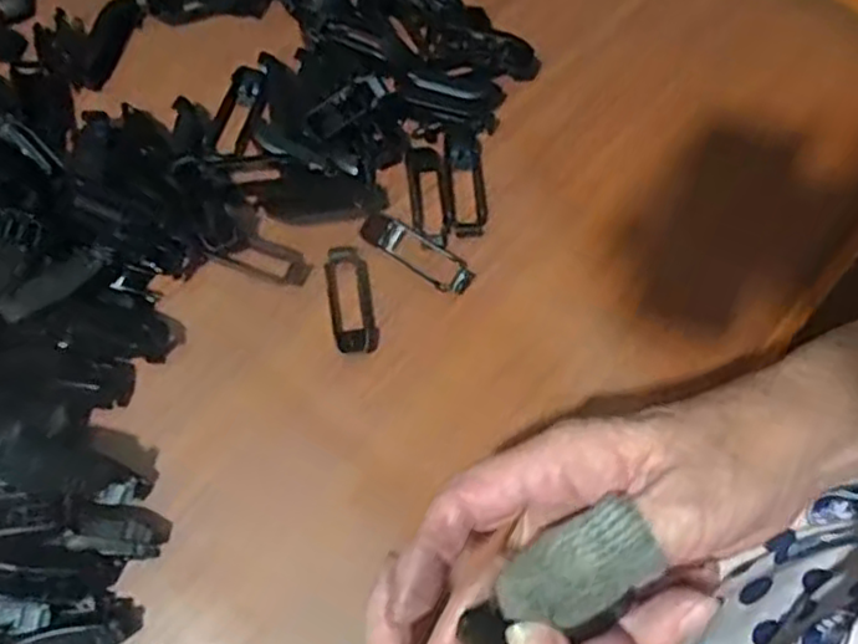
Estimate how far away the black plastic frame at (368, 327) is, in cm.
37.8
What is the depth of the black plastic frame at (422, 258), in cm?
38.5
